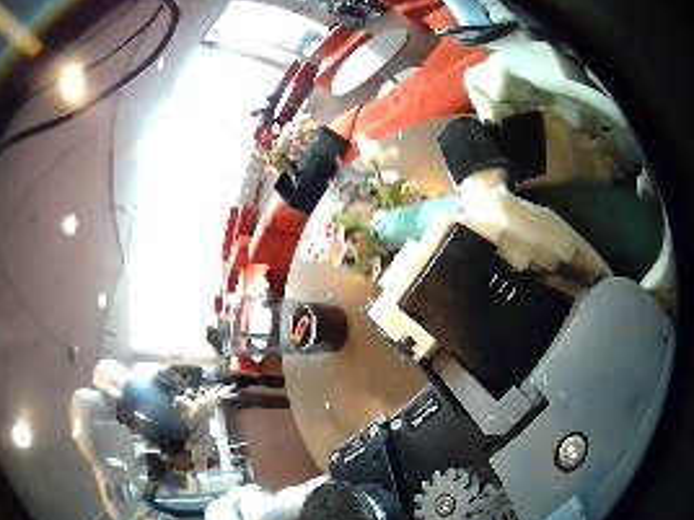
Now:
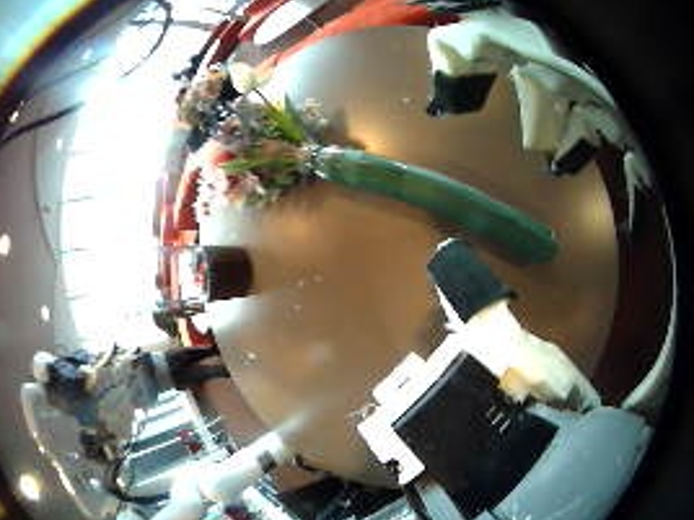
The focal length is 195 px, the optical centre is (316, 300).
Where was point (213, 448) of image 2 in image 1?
[229, 470]
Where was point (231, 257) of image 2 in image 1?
[334, 319]
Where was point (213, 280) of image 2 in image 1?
[318, 339]
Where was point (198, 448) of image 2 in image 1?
[212, 464]
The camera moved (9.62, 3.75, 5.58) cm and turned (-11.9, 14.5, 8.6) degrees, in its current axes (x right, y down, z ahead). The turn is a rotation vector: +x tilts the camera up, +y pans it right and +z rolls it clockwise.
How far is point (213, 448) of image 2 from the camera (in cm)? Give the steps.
Match in image 1: (229, 470)
Lens distortion: too large to triangulate
Depth by eye ≈ 346.1 cm
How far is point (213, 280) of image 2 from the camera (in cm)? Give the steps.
Match in image 1: (318, 339)
Lens distortion: too large to triangulate
Depth by eye ≈ 33.5 cm
